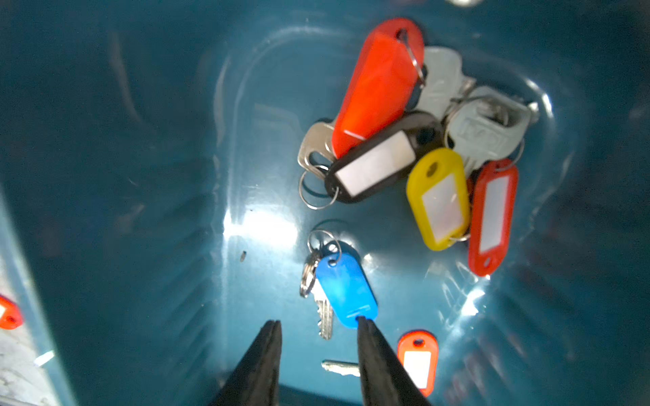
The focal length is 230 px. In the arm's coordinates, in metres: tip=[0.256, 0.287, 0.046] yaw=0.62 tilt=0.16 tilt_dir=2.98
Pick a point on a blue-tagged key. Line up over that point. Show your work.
Blue-tagged key: at (346, 290)
Where the gripper would land: (327, 292)
Error right in the image ≈ 0.010 m
Error up in the image ≈ 0.002 m
Image right, in the arm's axes = (cos(yaw), sin(yaw)) = (cos(0.62), sin(0.62)) = (0.814, 0.581)
Image up, in the arm's axes = (-sin(yaw), cos(yaw)) = (-0.581, 0.814)
Move = error right × image right + error up × image up = 0.010 × (0.814, 0.581) + 0.002 × (-0.581, 0.814) = (0.007, 0.007) m
Goal = tip + move = (0.256, 0.287) + (0.007, 0.007) = (0.263, 0.294) m
Length of the move = √(0.007² + 0.007²) = 0.010 m
Lined up to begin with (within 0.02 m)? 0.010 < 0.02, so yes
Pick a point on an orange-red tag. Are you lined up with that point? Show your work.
Orange-red tag: at (418, 362)
Where the gripper would land: (327, 292)
Error right in the image ≈ 0.052 m
Error up in the image ≈ -0.044 m
Image right, in the arm's axes = (cos(yaw), sin(yaw)) = (cos(0.62), sin(0.62)) = (0.814, 0.581)
Image up, in the arm's axes = (-sin(yaw), cos(yaw)) = (-0.581, 0.814)
Move = error right × image right + error up × image up = 0.052 × (0.814, 0.581) + (-0.044) × (-0.581, 0.814) = (0.068, -0.006) m
Goal = tip + move = (0.256, 0.287) + (0.068, -0.006) = (0.324, 0.281) m
Length of the move = √(0.068² + (-0.006)²) = 0.068 m
Lined up (within 0.02 m)? 0.068 ≥ 0.02, so no
